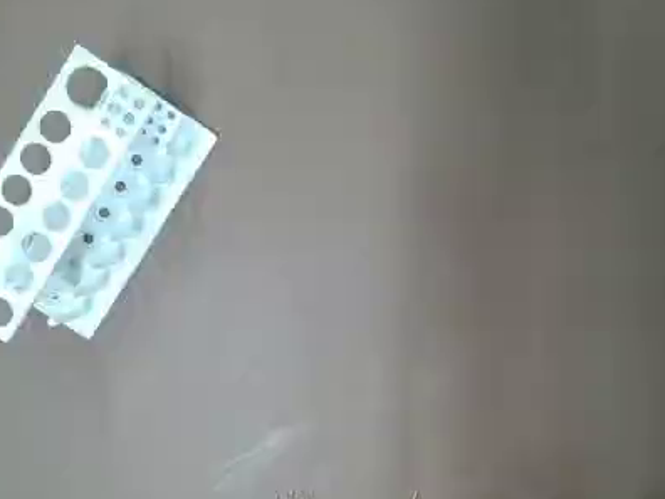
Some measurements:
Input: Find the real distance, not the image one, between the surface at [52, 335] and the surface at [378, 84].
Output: Roughly 37.4cm
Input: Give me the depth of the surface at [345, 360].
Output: Roughly 60.1cm
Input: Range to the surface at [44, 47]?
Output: Roughly 59.3cm
